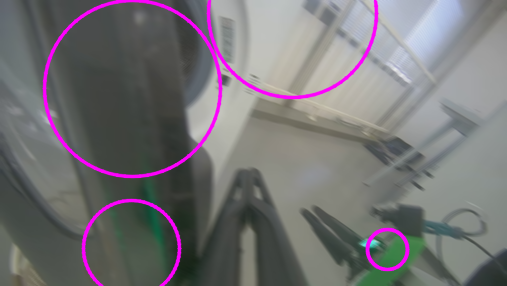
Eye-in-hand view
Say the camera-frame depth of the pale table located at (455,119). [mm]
1089
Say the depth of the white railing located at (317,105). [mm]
1684
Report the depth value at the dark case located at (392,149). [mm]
1881
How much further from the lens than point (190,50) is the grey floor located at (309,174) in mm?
788
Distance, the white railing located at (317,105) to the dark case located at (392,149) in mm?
902
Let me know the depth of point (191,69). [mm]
399
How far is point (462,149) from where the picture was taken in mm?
1010
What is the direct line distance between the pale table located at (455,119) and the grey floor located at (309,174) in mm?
905
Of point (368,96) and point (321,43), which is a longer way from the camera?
point (368,96)
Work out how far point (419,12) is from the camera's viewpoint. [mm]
1394
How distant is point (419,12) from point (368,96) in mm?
699
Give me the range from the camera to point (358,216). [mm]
1050
